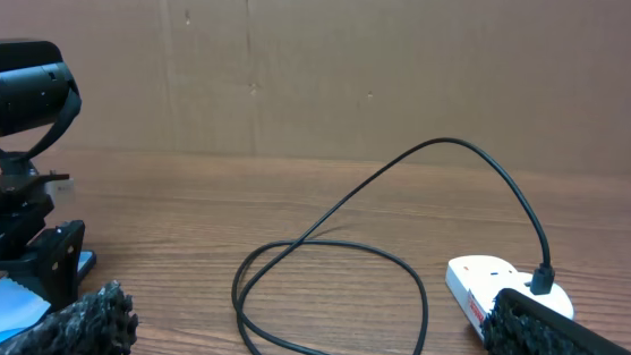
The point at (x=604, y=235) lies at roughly 435 mm from the camera.
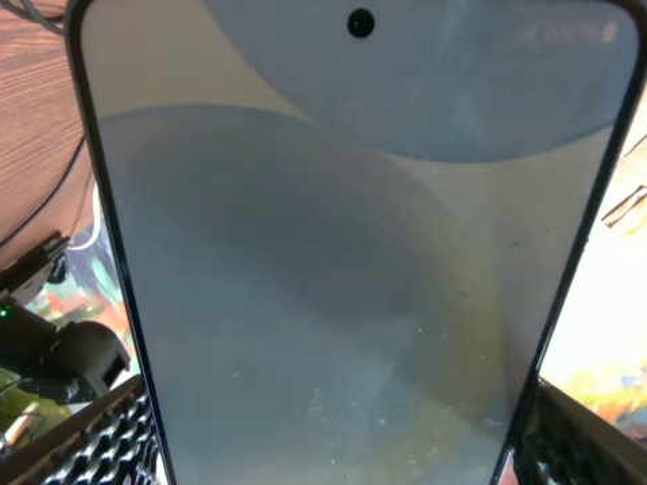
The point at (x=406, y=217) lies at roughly 67 mm from the camera.
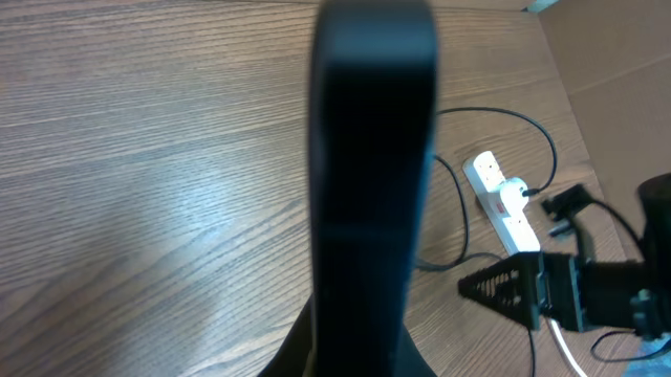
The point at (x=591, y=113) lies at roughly 777 mm from the camera.
